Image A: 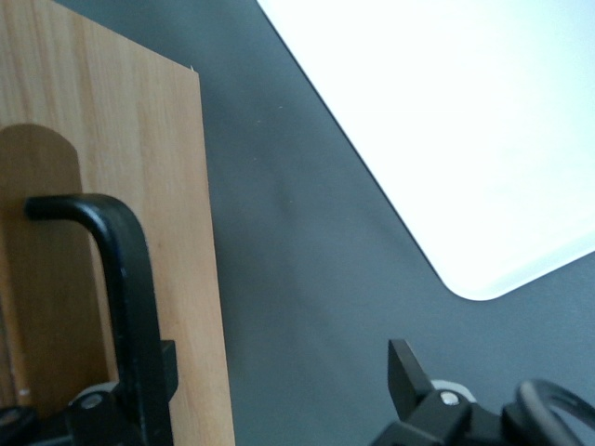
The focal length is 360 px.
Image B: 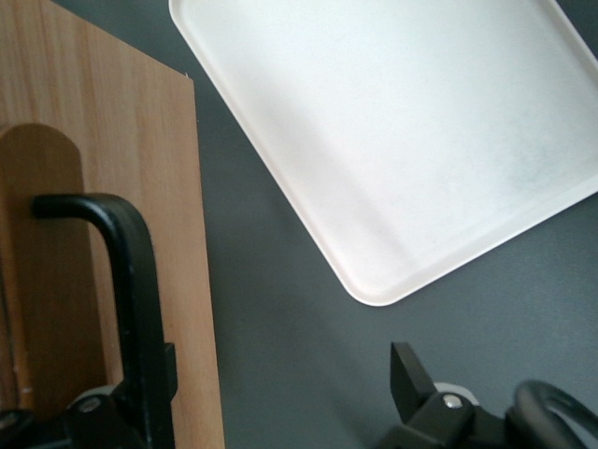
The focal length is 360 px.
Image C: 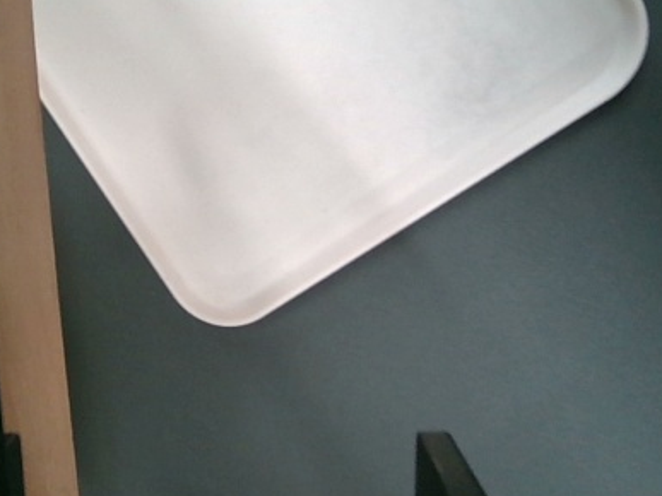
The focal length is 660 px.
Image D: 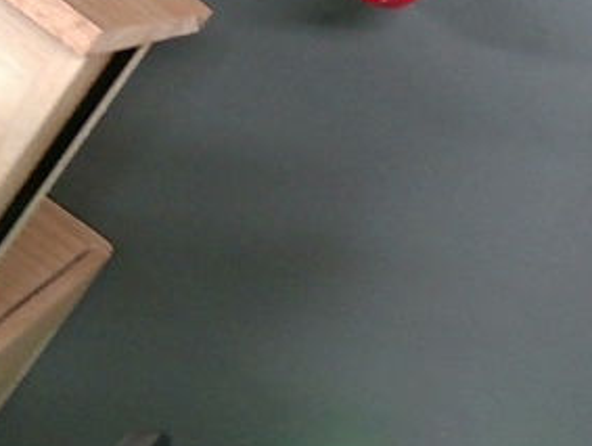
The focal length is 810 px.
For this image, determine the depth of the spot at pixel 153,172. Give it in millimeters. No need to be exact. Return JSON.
{"answer_mm": 709}

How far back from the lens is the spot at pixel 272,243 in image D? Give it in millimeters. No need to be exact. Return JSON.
{"answer_mm": 713}

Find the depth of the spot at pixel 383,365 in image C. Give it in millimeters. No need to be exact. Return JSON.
{"answer_mm": 364}

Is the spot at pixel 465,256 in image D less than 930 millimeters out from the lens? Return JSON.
{"answer": true}

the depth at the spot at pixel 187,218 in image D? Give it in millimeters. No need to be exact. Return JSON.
{"answer_mm": 719}

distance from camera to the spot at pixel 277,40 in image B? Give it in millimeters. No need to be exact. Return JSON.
{"answer_mm": 343}

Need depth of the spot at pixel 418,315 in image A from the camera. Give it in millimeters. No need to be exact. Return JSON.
{"answer_mm": 353}

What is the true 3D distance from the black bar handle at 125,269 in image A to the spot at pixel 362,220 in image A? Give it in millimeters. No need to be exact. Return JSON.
{"answer_mm": 279}

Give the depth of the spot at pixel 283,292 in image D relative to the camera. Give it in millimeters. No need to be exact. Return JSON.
{"answer_mm": 727}

